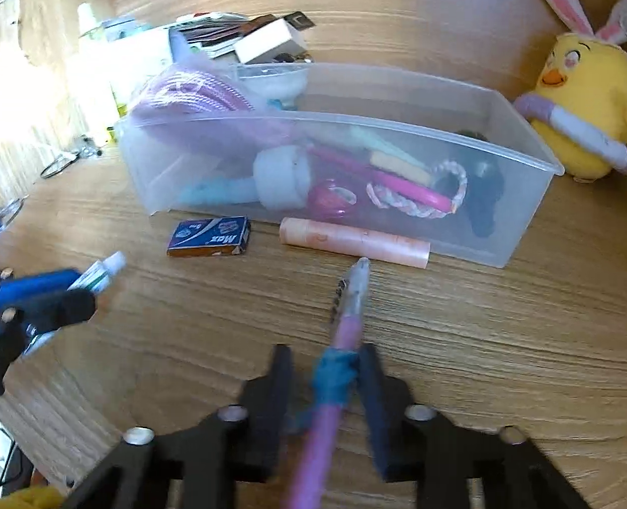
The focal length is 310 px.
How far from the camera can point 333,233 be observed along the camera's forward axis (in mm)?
168

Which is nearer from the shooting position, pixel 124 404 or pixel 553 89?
pixel 124 404

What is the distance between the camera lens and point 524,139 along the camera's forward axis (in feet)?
0.50

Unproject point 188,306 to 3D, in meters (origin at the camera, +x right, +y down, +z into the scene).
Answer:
(-0.065, 0.026, 0.152)

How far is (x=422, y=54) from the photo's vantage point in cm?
33.1

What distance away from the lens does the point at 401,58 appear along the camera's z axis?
0.34 meters

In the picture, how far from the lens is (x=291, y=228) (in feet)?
0.57

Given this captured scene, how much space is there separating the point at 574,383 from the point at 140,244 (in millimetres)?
273

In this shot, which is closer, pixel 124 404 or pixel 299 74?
pixel 124 404

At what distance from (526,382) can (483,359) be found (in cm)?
2.6

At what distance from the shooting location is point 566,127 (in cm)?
19.3

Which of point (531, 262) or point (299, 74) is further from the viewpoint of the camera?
point (299, 74)

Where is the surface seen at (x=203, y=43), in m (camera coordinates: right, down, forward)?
(-0.131, -0.255, 0.294)

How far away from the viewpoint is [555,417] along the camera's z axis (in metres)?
0.10

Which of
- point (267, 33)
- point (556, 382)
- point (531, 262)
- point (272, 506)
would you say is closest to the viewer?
point (272, 506)

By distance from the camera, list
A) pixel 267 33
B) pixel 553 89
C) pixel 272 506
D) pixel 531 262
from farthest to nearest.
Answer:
pixel 267 33 > pixel 553 89 > pixel 531 262 > pixel 272 506

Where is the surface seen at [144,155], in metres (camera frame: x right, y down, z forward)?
(-0.109, -0.066, 0.174)

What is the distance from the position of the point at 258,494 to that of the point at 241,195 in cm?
15.7

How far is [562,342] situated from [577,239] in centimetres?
11.2

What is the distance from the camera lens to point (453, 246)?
0.16m

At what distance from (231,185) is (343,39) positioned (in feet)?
1.03

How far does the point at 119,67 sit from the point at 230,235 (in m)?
0.32

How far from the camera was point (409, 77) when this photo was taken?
230 millimetres
